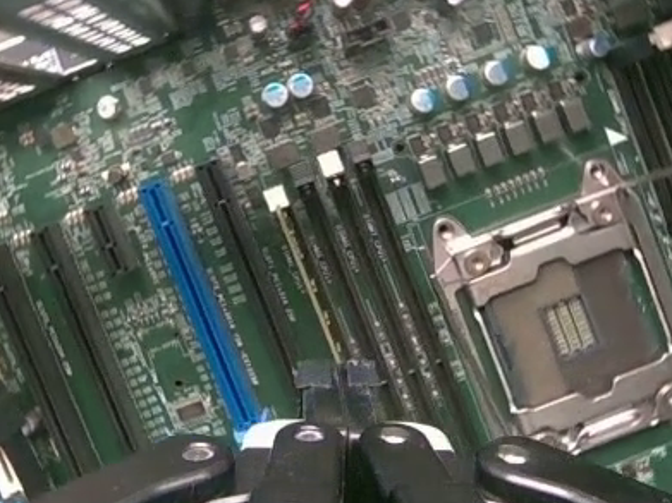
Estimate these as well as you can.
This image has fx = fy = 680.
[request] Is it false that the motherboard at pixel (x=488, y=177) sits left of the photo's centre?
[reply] yes
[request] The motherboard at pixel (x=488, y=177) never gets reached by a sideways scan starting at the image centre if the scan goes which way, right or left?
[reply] left
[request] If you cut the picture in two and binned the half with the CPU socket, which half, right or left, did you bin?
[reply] right
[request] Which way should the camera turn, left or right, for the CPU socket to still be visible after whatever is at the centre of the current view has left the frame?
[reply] right
